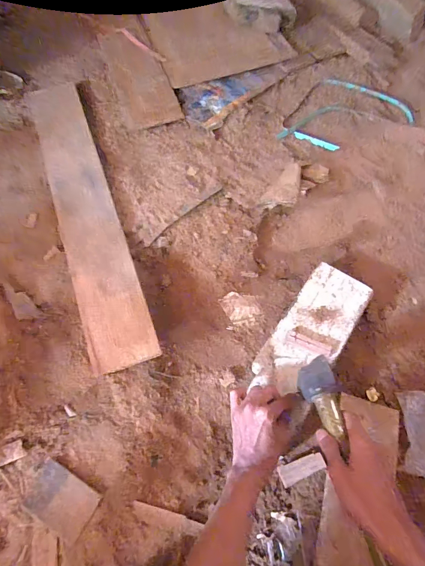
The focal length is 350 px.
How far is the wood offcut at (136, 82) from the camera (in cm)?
92.0
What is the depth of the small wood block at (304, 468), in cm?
55.8
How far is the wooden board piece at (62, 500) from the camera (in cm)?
52.1
